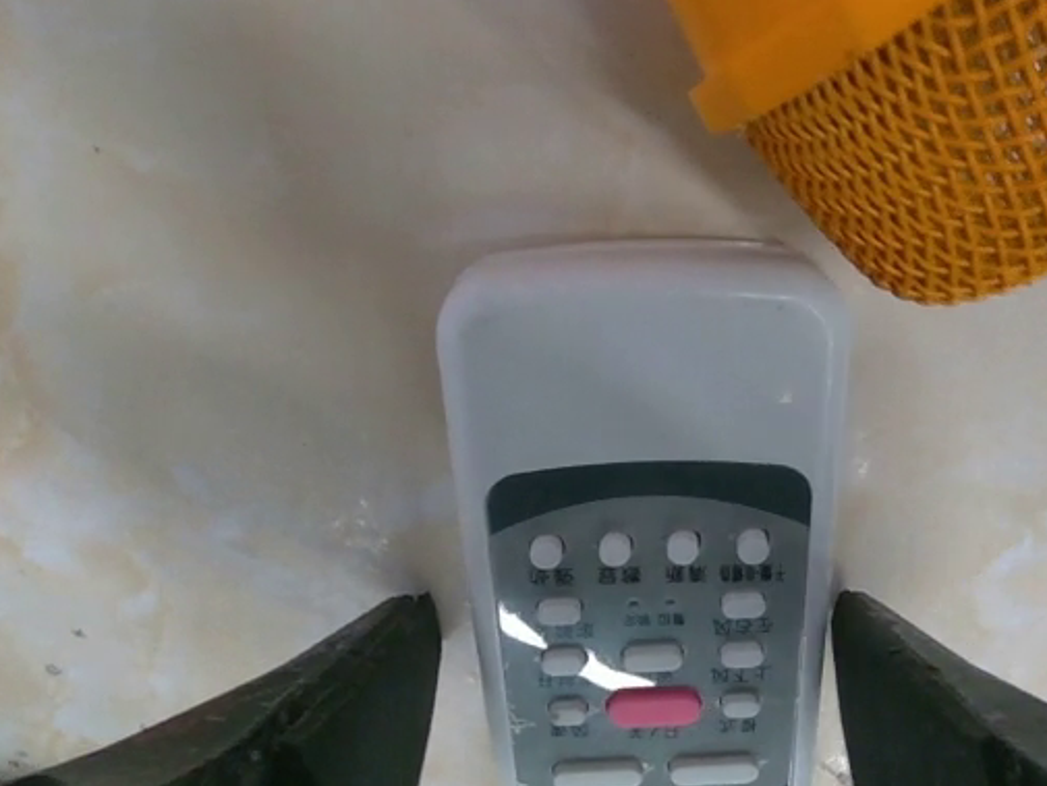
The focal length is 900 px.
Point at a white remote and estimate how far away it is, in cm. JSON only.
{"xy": [643, 397], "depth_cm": 11.8}
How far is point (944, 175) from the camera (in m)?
0.082
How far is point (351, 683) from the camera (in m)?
0.104
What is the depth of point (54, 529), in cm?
14.2
